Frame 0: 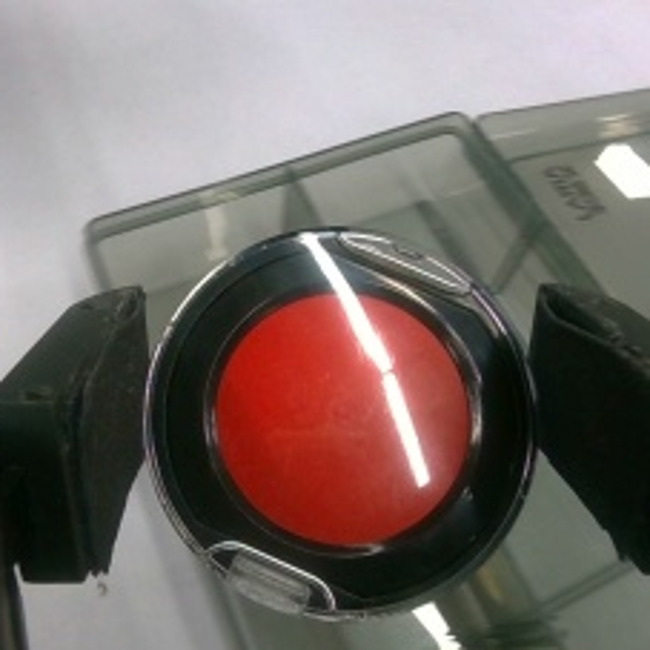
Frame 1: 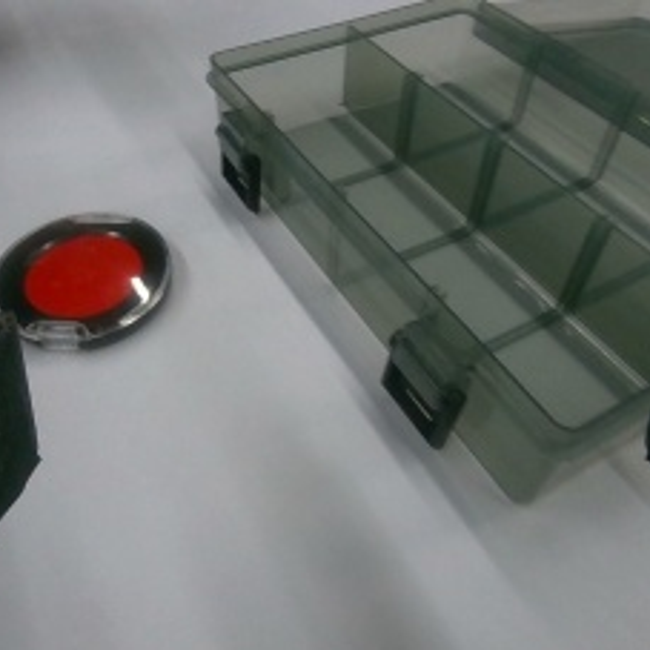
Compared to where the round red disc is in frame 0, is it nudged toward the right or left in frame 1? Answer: left
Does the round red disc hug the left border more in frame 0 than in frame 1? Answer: no
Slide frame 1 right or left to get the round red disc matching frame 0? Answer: right
